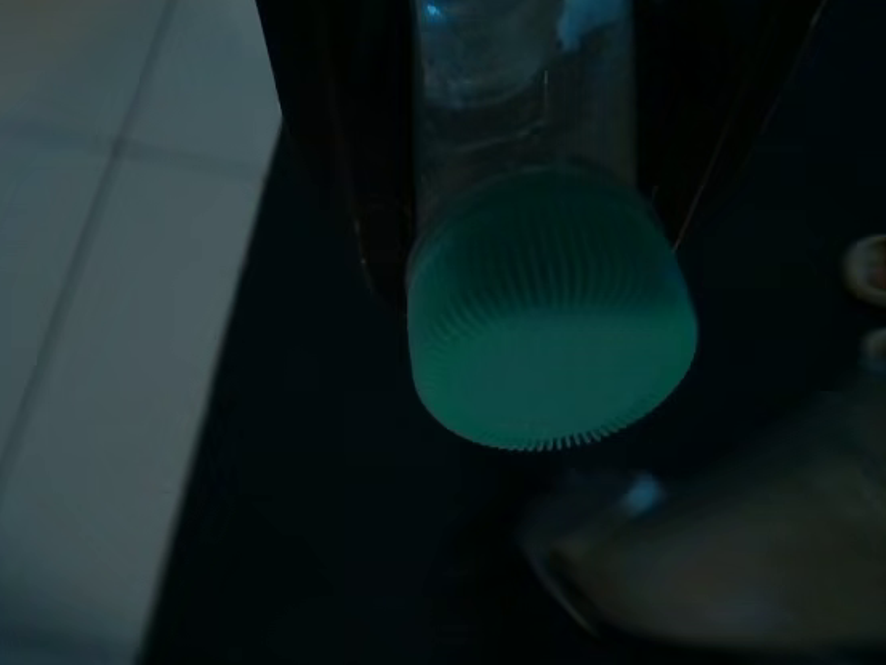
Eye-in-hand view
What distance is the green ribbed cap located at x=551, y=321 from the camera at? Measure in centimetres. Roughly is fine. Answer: I'd estimate 6 cm.
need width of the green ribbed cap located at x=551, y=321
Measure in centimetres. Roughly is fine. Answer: 3 cm, roughly.
